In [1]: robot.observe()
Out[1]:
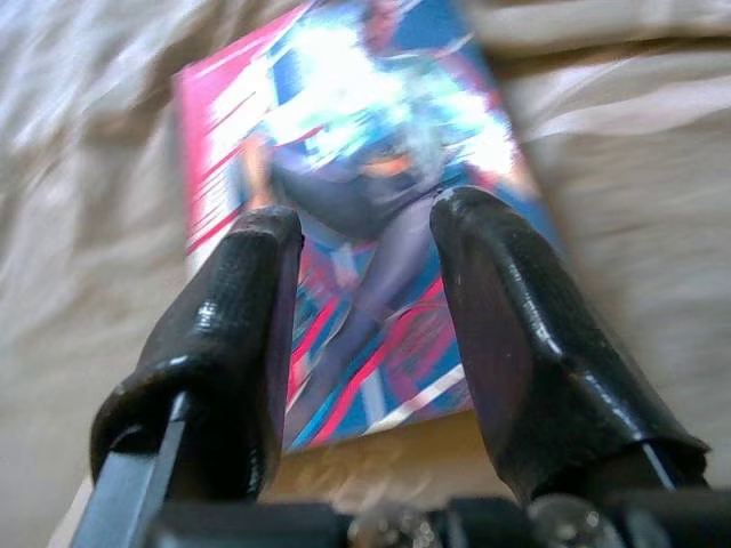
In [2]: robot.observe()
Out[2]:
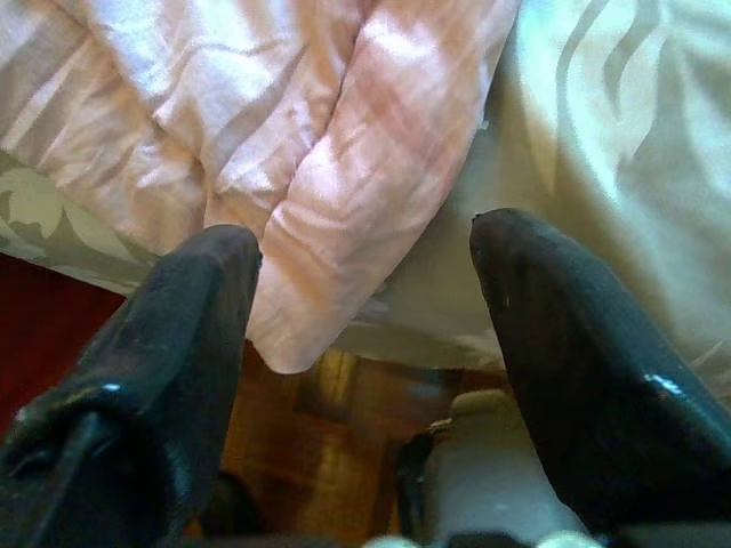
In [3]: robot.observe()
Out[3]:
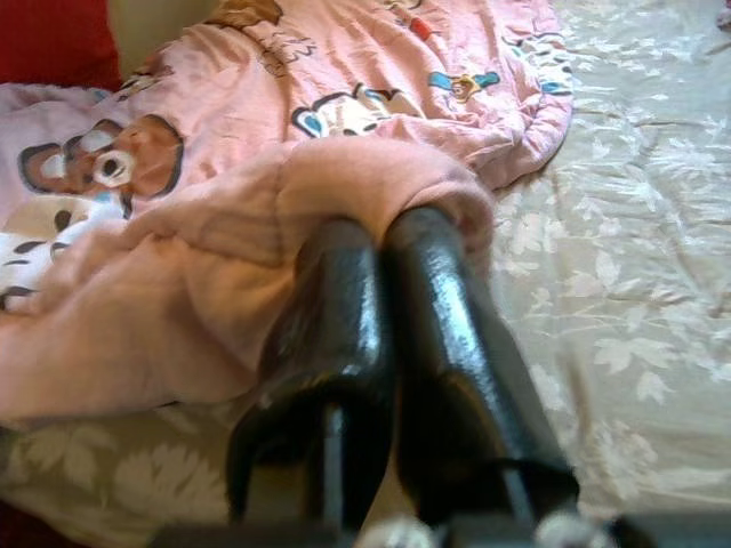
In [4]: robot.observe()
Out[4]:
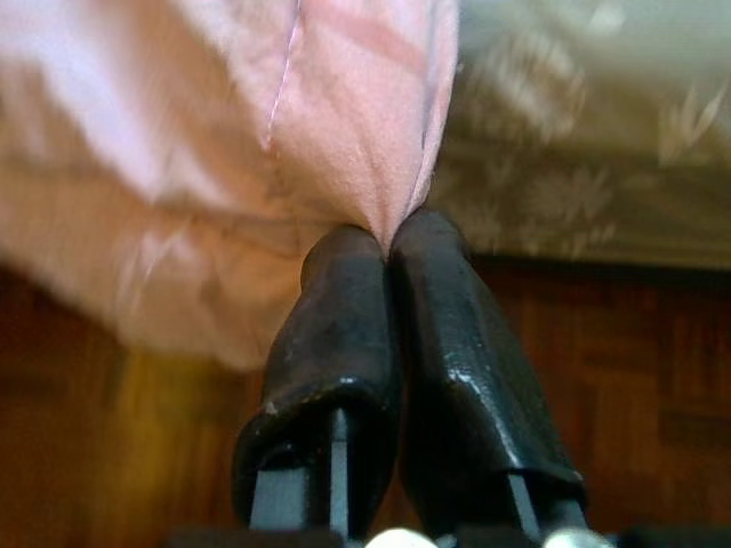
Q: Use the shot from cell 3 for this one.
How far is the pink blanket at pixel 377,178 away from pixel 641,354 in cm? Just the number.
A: 40.9
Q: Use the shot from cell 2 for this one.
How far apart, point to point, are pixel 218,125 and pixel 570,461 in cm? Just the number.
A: 13.0
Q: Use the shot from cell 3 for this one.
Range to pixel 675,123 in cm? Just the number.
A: 64.0
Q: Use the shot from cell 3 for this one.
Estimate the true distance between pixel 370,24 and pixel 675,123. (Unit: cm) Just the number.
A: 52.0
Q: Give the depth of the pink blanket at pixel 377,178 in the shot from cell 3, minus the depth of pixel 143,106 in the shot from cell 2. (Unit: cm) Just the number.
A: -5.7
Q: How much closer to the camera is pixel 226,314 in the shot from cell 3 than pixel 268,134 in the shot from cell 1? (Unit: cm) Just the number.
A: 8.3
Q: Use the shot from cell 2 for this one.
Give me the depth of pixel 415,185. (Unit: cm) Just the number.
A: 12.8
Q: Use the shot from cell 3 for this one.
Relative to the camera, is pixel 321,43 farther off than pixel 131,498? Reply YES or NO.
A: YES
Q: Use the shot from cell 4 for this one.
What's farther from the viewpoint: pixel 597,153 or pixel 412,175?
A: pixel 597,153
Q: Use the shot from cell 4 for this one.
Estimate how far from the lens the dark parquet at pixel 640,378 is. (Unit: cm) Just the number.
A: 82.6
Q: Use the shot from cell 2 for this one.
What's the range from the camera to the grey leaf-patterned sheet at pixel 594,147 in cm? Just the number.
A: 12.9
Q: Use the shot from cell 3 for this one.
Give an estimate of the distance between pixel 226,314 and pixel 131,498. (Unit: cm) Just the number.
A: 34.2
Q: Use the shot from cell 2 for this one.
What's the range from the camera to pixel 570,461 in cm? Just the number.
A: 6.6
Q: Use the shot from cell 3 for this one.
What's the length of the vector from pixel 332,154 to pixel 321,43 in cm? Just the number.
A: 74.3
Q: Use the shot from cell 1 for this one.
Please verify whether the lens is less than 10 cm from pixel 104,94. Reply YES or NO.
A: NO
